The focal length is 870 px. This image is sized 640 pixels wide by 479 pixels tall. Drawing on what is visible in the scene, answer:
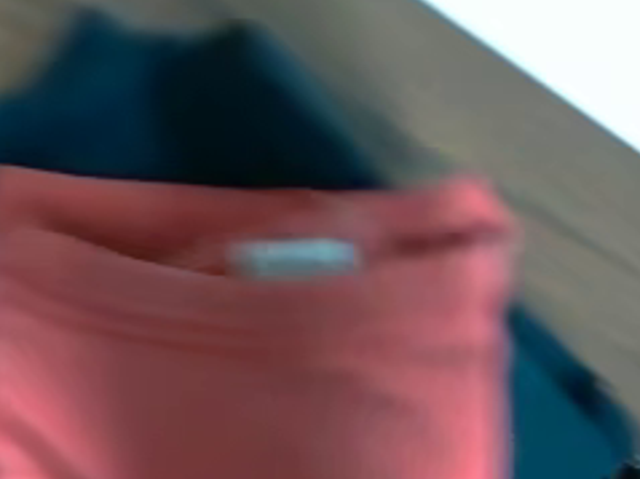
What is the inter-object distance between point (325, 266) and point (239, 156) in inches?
4.33

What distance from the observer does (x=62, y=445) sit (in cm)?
27.9

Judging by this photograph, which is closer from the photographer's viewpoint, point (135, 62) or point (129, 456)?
point (129, 456)

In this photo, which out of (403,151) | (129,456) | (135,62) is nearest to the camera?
(129,456)

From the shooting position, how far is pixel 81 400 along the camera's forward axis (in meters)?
0.281

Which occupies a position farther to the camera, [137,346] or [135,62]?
[135,62]

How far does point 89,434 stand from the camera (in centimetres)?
28.0

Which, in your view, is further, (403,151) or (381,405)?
(403,151)

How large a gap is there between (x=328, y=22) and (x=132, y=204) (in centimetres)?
17.5

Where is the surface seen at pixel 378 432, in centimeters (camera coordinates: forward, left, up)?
(29.2, -1.8, -6.3)

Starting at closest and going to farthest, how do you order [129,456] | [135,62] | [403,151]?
[129,456] < [135,62] < [403,151]

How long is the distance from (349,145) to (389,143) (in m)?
0.023

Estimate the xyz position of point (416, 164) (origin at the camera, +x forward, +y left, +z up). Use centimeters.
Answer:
(43.3, -4.5, 3.7)

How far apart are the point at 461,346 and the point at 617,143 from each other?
0.746 ft

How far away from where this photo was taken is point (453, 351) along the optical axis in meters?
0.304

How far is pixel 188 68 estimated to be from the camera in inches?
15.81

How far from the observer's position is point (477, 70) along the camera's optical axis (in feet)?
1.533

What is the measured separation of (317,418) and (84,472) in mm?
78

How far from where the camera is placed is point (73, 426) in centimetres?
27.9

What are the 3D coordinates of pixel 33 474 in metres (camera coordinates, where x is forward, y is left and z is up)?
(0.277, 0.094, -0.077)

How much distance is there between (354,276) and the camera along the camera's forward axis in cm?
30.6

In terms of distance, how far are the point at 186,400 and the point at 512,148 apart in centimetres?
24.5

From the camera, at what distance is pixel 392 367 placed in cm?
29.8
